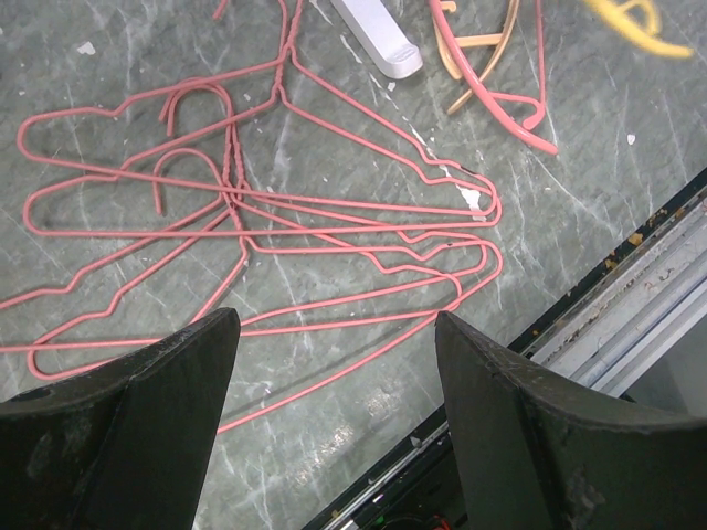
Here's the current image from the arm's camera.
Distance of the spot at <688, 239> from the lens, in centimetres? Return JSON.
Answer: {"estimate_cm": 43.0}
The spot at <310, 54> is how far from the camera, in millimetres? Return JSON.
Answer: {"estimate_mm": 382}
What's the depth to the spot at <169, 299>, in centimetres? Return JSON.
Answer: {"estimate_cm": 36.5}
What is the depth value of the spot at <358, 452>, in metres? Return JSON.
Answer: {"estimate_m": 0.385}
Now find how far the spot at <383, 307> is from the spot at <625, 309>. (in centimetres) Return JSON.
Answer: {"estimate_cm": 24.2}
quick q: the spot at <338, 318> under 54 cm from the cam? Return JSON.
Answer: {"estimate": true}
